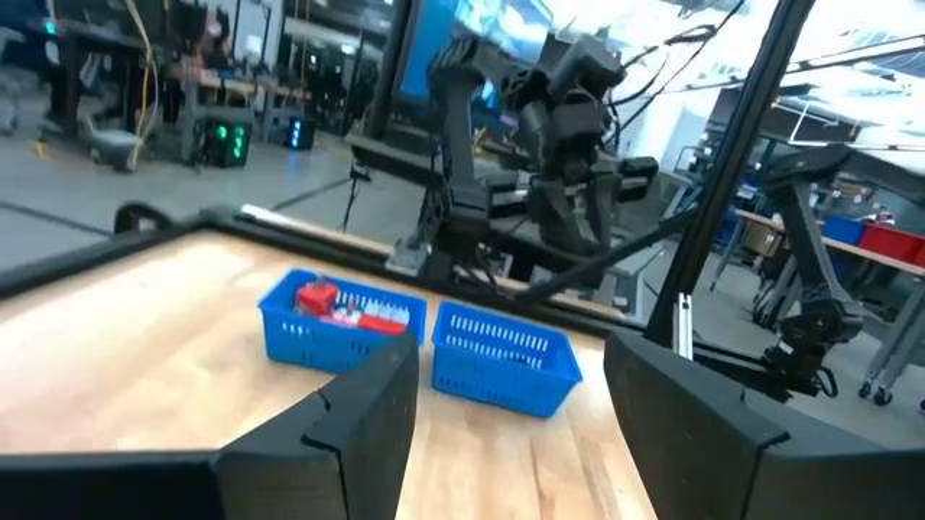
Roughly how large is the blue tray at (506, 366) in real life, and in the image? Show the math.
Physical size ~ 13.9 cm
Opposite edges: (434, 343), (578, 382)
Size in pixels = sqrt((578 - 434)**2 + (382 - 343)**2) = 149 px
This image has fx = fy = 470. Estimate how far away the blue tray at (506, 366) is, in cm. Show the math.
Depth = focal length * physical size / size in pixels = 470 * 13.9 / 149 = 43.8 cm
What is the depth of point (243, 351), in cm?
43.8
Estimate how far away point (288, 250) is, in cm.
70.9
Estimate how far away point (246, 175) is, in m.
4.513
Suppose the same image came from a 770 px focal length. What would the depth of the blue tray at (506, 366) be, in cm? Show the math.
Depth = focal length * physical size / size in pixels = 770 * 13.9 / 149 = 71.8 cm
